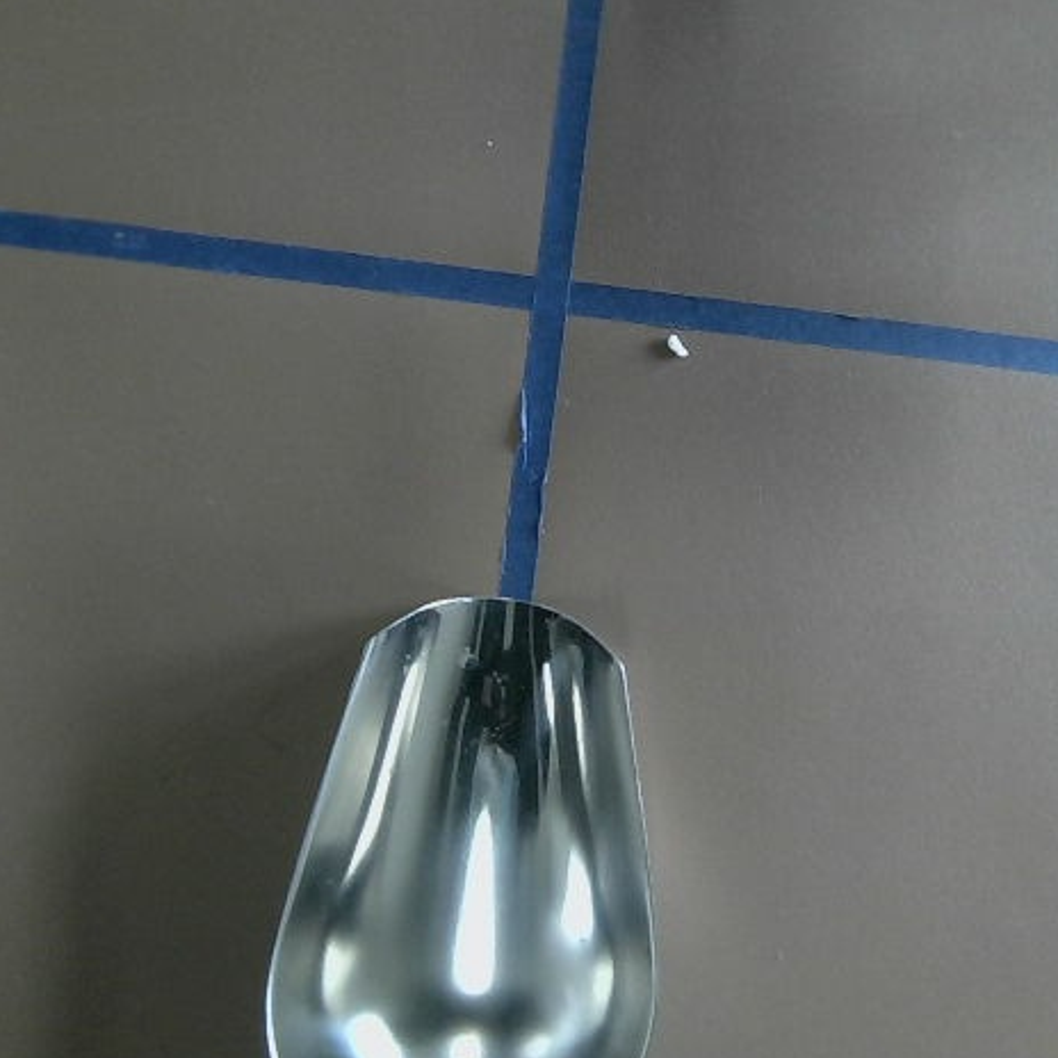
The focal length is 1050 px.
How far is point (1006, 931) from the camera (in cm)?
31.4
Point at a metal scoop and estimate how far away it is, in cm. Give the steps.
Pixel: (466, 922)
Edges: (308, 833), (644, 833)
Size in pixels = 644 - 308 = 336 px
True size ≈ 8.9 cm
Depth = focal length · true size / size in pixels = 1050 · 8.9 / 336 = 27.8 cm
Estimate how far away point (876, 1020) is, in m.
0.312
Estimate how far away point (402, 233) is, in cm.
30.4
